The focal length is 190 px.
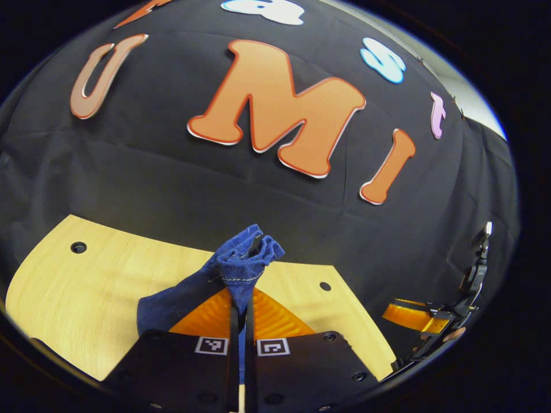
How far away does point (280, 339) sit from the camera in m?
0.061

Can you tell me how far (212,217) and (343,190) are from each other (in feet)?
1.222

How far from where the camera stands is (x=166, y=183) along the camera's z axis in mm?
367

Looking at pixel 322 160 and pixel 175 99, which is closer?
pixel 175 99

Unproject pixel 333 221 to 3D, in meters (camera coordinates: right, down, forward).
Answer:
(0.187, 0.051, 0.566)

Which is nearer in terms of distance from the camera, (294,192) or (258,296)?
(258,296)

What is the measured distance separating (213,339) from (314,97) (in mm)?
448

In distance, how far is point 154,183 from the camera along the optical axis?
358mm

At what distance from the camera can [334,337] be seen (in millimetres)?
59

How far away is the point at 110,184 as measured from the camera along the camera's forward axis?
328mm

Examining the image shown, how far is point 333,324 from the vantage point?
0.580 metres

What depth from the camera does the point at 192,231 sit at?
483mm

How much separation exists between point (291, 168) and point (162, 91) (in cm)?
35.0

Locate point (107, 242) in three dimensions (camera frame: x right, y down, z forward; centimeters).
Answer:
(-54.6, 13.5, 40.7)

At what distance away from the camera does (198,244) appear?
0.526 meters

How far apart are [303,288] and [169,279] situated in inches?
19.91

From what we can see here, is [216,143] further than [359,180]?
No
